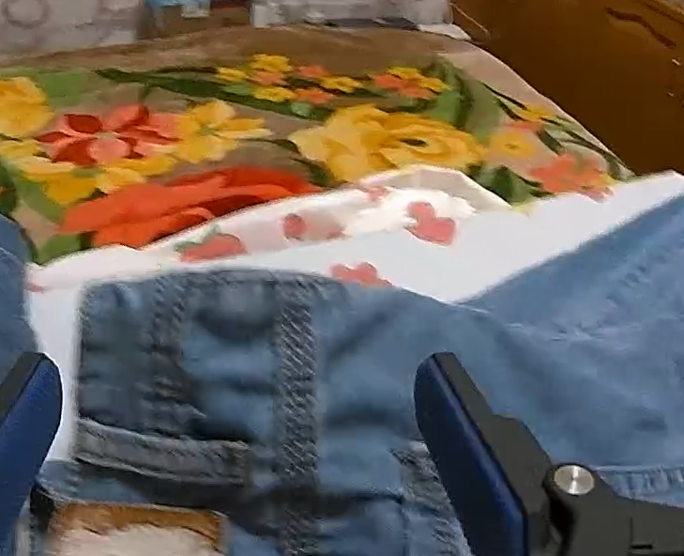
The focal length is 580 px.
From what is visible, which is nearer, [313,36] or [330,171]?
[330,171]

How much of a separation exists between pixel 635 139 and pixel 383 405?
162.0 cm

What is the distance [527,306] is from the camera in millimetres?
292

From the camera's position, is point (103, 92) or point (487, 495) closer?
point (487, 495)

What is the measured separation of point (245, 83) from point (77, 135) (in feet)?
1.143

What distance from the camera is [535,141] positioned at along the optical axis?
3.352 feet

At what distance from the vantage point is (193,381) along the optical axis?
0.160 metres

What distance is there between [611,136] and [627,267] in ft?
4.795

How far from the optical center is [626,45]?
1.430 meters

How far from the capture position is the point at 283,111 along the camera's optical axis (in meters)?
0.976

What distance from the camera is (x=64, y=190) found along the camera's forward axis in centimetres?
72.3

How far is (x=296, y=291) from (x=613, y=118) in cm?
167.3

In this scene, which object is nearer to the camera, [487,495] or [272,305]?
[487,495]

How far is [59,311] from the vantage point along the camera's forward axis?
0.779ft

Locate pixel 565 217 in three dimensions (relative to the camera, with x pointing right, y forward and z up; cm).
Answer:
(14.4, 35.3, 3.6)

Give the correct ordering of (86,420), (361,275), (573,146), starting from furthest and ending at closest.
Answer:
(573,146), (361,275), (86,420)

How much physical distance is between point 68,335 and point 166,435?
0.325 ft

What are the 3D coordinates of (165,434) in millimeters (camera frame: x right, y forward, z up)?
(-49, 157, -45)

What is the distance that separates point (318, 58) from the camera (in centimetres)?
117.7

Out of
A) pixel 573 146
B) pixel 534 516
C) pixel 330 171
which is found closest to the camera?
pixel 534 516

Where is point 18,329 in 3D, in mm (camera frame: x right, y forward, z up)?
(-126, 204, -22)

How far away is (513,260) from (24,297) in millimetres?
249

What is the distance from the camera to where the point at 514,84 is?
1.251 meters
